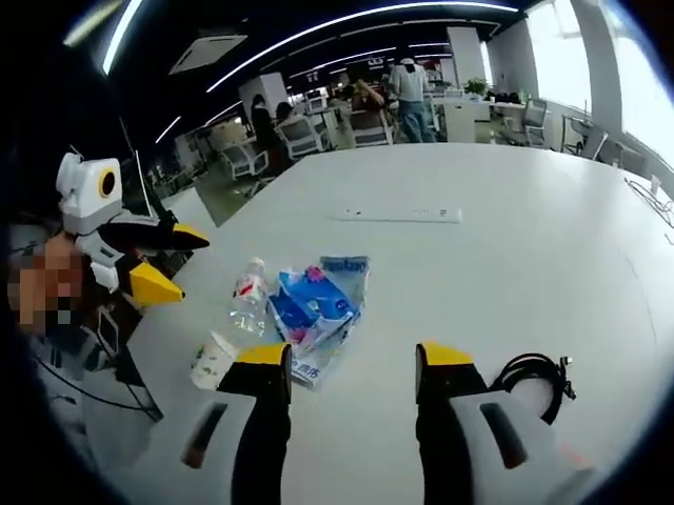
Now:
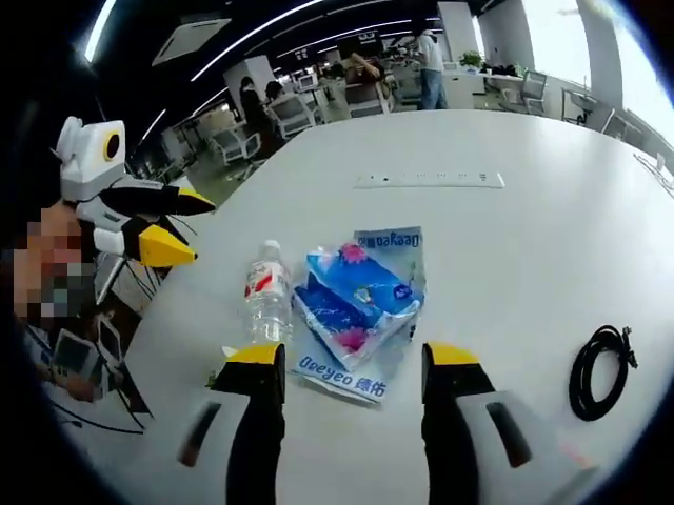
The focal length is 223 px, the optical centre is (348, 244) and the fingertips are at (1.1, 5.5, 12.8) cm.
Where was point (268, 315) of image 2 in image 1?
[245, 311]
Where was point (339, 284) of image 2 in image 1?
[298, 296]
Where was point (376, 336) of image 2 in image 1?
[314, 334]
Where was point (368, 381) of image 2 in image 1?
[307, 366]
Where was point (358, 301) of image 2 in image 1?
[309, 309]
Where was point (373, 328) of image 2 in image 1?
[312, 328]
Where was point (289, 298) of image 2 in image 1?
[264, 303]
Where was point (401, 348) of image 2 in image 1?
[335, 346]
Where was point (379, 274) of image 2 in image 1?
[330, 290]
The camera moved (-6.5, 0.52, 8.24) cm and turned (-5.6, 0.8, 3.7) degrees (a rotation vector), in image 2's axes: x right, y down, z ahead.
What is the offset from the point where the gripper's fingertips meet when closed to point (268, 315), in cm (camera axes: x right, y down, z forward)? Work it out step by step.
Same point in image 1: (245, 311)
Lens distortion: too large to triangulate
Depth ≈ 22.6 cm
Right of the camera ≈ -9.0 cm
Down from the camera ≈ 7.8 cm
Offset = (right, down, depth) - fingertips = (-9.0, 7.8, 22.6) - (1.1, 5.5, 12.8) = (-10.1, 2.3, 9.8) cm
Between the fingers? no
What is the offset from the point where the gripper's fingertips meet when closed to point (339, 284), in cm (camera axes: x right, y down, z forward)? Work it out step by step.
Same point in image 1: (298, 296)
Lens distortion: small
With the camera's turn undone = (298, 296) rotated by (5.6, -0.8, -3.7) degrees = (298, 277)
Disparity in x = 298 - 339 = -41 px
Pixels from centre = 298 - 348 = -50 px
Depth = (focal length * move right - pixels from centre * move ahead) / disparity = (223 * (-6.5) - (-50) * 8.24) / (-41) = (-1449.5 - (-412)) / (-41) = -1037.5 / (-41) = 25.3 cm
Right of the camera = (x - centre x) * depth / focal length = (339 - 348) * 25.3 / 223 = -1.0 cm
Down from the camera = (y - centre y) * depth / focal length = (284 - 244) * 25.3 / 223 = 4.5 cm
Offset = (right, down, depth) - fingertips = (-1.0, 4.5, 25.3) - (1.1, 5.5, 12.8) = (-2.1, -1.0, 12.5) cm
Between the fingers? no
